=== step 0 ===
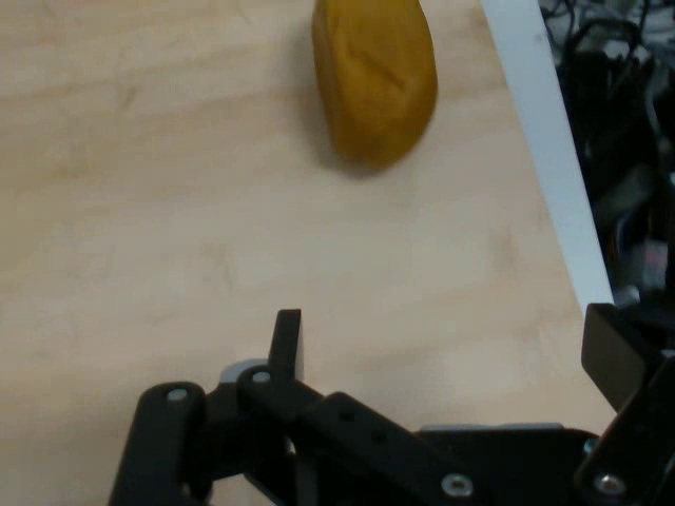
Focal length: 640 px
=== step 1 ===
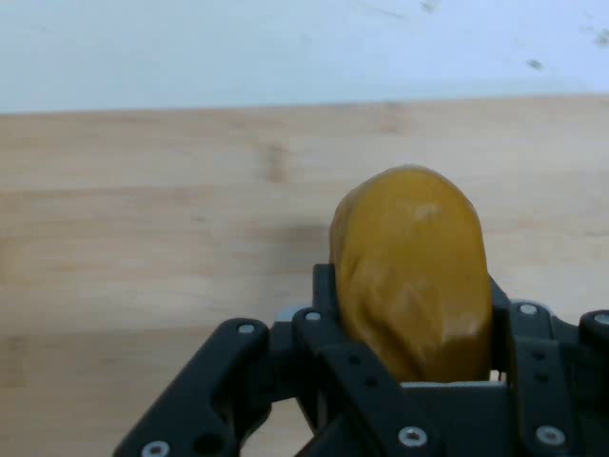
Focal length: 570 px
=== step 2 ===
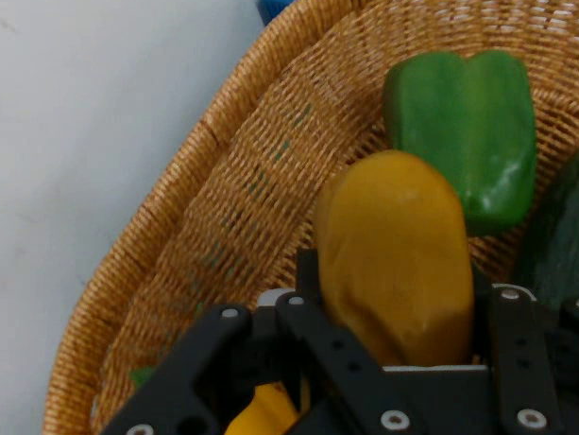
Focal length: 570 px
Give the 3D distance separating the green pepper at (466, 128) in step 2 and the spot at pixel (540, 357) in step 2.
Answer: ~5.6 inches
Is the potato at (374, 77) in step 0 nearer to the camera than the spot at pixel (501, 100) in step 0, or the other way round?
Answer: the potato at (374, 77) in step 0
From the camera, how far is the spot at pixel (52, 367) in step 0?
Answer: ~10.9 inches
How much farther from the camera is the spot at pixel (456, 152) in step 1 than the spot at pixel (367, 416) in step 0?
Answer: 7.3 inches
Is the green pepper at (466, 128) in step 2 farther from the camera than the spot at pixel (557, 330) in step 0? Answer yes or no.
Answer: no
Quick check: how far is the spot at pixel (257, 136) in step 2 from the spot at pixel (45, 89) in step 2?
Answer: ~5.7 inches
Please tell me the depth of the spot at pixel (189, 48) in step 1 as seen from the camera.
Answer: ~13.2 inches
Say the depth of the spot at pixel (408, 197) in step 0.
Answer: ~12.1 inches
